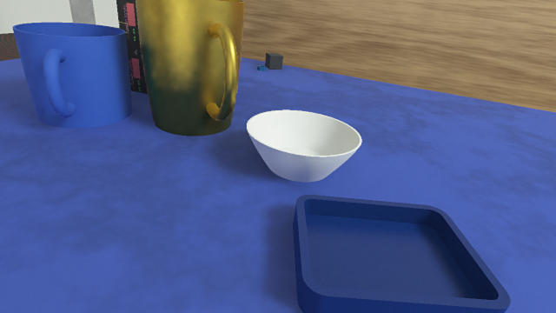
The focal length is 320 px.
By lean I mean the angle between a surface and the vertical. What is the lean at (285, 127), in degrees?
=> 31
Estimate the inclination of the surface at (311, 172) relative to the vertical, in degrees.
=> 33
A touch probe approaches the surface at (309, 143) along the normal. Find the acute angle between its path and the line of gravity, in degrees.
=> 56
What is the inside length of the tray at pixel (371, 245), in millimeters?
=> 85
